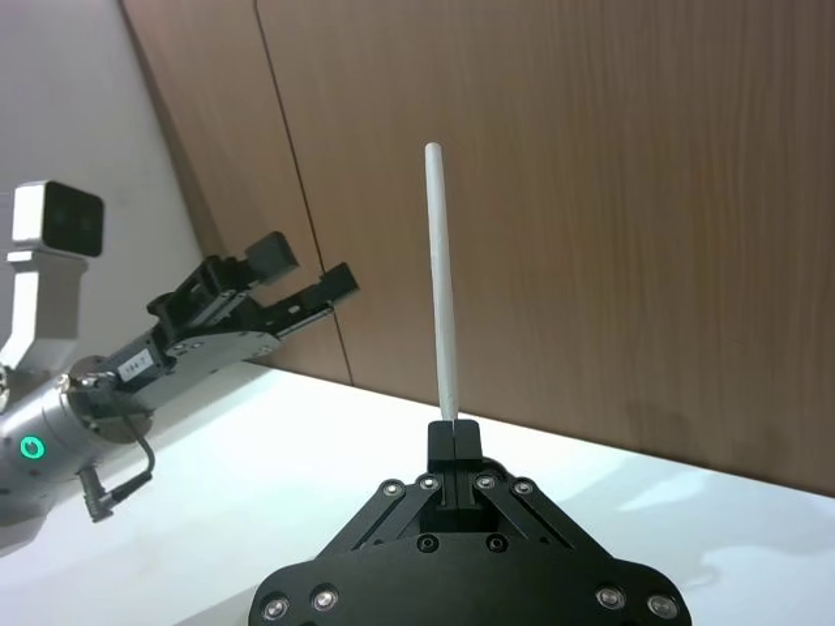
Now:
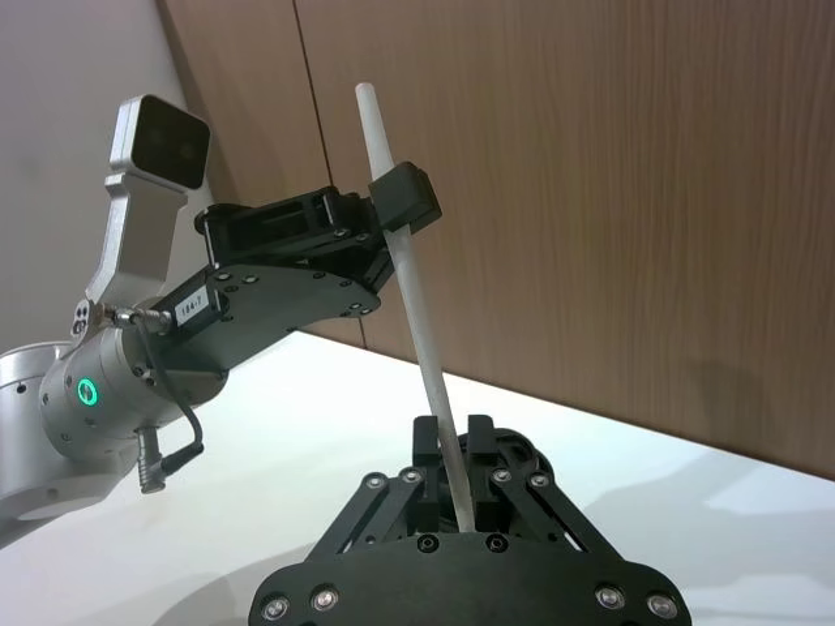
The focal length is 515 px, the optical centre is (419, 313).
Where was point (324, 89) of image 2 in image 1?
[301, 144]
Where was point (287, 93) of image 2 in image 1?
[267, 148]
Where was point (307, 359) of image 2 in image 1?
[296, 400]
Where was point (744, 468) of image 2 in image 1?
[712, 483]
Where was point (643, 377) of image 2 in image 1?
[614, 401]
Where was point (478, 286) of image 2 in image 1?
[455, 322]
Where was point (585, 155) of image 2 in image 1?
[543, 198]
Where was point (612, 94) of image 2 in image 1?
[562, 143]
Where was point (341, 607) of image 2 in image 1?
on the gripper
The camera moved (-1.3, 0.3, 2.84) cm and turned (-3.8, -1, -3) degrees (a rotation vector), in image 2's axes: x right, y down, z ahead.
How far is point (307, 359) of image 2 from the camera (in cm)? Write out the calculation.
Same point in image 1: (296, 400)
Lens distortion: small
Without the rotation = (296, 400) rotated by (3.8, 1, 3) degrees = (303, 359)
Parallax in x = 303 - 307 = -4 px, too small to triangulate
Depth ≈ 77.2 cm
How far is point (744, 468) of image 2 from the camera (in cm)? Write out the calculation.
Same point in image 1: (712, 483)
Lens distortion: small
Without the rotation = (712, 483) rotated by (3.8, 1, 3) degrees = (710, 462)
Parallax in x = 710 - 744 = -34 px
Pixels from centre = 710 - 419 = 291 px
Depth = (focal length · move right - pixels from centre · move ahead) / parallax = (515 · (-1.3) - 291 · 2.84) / (-34) = (-669.5 - 826.44) / (-34) = -1495.94 / (-34) = 44.0 cm
